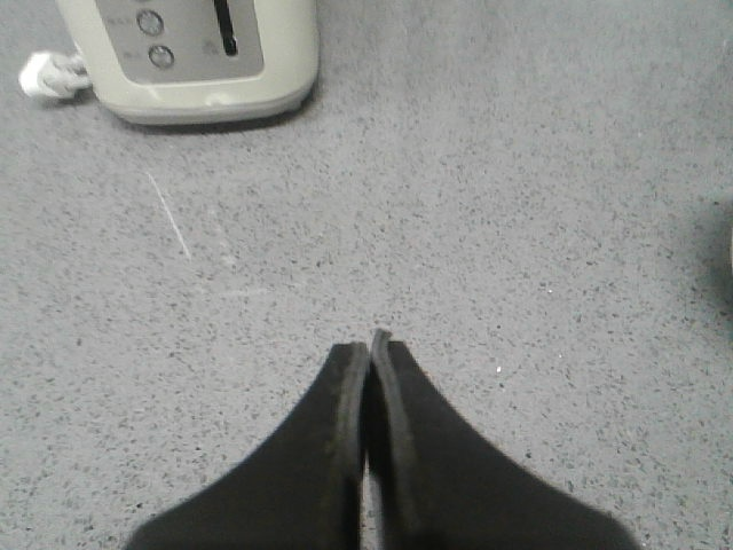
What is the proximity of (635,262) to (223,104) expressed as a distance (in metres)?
0.264

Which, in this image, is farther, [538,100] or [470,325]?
[538,100]

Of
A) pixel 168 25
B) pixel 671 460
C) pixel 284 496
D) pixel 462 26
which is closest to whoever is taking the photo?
pixel 284 496

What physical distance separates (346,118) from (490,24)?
0.554ft

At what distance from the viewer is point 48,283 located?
0.307 m

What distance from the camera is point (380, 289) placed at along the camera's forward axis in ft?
0.991

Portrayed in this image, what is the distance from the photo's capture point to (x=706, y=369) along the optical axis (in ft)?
0.888

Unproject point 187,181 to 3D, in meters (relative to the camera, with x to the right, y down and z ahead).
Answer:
(-0.114, -0.043, 0.357)

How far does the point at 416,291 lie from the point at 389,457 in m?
0.220

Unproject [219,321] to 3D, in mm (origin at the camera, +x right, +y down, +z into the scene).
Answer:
(-76, 37, 290)

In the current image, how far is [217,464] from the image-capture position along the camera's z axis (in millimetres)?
244

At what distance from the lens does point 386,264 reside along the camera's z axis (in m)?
0.313

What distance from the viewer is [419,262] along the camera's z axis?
31.3 centimetres

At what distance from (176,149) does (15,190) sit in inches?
3.93

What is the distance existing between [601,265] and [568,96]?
6.07 inches

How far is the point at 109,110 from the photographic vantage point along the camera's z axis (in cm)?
40.3

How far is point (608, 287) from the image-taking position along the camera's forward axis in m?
0.301

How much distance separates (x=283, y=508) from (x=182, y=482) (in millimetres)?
202

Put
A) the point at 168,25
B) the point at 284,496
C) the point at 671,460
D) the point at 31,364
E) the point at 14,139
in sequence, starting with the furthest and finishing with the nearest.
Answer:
1. the point at 14,139
2. the point at 168,25
3. the point at 31,364
4. the point at 671,460
5. the point at 284,496

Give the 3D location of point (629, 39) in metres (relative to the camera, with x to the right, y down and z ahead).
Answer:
(0.210, -0.168, 0.454)

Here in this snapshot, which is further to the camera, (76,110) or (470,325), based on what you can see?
(76,110)

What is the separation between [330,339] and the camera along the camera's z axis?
28.3 centimetres

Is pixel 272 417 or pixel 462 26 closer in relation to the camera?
pixel 272 417
